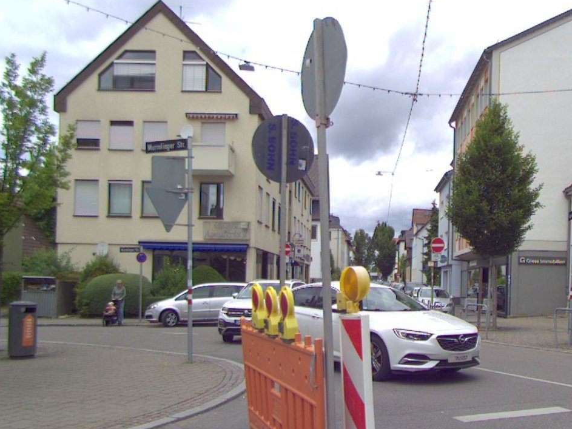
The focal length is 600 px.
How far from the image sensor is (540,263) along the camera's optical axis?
2587cm

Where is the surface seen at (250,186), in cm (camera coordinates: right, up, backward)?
(-168, 128, -2979)

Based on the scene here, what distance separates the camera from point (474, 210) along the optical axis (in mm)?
17882

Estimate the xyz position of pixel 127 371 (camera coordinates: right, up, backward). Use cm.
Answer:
(-245, -236, -944)

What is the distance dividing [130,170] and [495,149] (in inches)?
742

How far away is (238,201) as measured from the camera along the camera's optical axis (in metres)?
29.8

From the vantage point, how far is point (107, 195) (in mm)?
31014

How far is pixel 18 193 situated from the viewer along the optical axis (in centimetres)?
1405

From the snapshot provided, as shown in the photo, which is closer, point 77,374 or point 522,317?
point 77,374

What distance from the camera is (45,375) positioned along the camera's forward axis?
9131 mm

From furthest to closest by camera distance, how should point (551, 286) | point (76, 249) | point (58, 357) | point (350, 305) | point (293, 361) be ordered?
point (76, 249) > point (551, 286) > point (58, 357) > point (293, 361) > point (350, 305)

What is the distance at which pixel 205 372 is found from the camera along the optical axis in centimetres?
942

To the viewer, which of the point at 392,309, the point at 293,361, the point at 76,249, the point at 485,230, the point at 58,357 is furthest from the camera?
the point at 76,249

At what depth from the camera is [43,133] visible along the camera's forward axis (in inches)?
545

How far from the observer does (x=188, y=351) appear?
11868 millimetres

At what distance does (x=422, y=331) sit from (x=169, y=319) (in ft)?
50.3

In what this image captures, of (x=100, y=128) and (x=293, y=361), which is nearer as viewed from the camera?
(x=293, y=361)

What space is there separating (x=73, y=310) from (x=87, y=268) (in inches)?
109

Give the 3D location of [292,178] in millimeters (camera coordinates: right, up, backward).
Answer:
(69, 320, -5636)

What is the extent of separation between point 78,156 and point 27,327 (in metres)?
20.5

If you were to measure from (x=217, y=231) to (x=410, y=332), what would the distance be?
2206 centimetres

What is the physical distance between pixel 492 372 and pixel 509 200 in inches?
390

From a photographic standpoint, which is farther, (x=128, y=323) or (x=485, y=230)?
(x=128, y=323)
